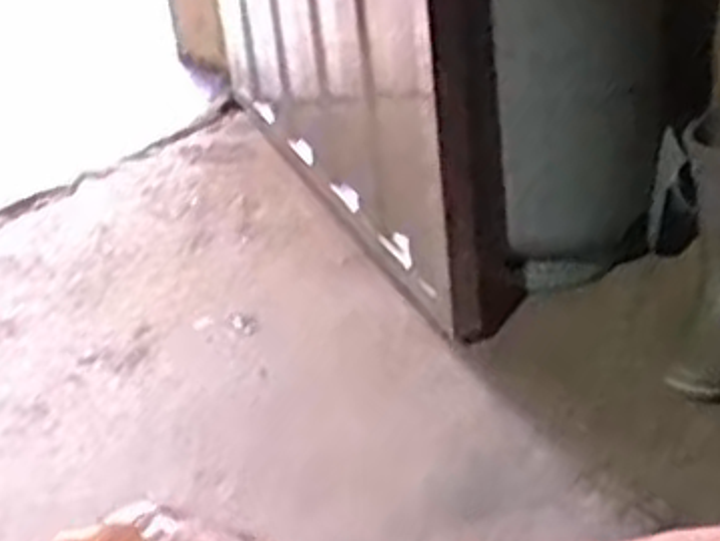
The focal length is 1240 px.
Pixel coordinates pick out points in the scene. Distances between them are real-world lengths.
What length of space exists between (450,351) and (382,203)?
0.25 meters

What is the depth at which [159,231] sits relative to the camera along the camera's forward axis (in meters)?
1.82

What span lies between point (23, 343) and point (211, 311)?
227mm

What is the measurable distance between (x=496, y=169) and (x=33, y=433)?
0.59 meters

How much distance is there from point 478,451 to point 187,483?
11.84 inches

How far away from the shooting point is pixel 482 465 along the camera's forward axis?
130.2cm

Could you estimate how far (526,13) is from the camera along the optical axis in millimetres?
1384

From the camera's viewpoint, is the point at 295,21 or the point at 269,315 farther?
the point at 295,21

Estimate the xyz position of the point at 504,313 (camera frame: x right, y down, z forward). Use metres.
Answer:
(0.176, 0.053, 1.513)

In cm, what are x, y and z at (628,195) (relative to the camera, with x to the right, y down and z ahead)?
(33.2, -9.2, 150.8)

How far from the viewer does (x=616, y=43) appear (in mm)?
1433

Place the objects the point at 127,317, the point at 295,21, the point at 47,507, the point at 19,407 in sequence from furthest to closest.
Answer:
the point at 295,21, the point at 127,317, the point at 19,407, the point at 47,507

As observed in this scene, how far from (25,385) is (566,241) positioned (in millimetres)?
668

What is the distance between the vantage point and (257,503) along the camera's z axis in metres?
1.31

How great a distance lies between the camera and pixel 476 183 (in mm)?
1416

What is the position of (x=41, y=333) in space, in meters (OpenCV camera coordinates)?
(-0.390, 0.075, 1.603)

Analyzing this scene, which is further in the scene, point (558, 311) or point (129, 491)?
point (558, 311)

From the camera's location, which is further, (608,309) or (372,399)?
(608,309)

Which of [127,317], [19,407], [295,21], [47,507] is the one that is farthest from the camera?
[295,21]

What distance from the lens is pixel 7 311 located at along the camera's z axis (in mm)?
1657

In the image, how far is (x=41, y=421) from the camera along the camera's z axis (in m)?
1.45

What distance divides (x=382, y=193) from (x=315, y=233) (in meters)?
0.16

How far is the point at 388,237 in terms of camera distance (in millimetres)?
1650
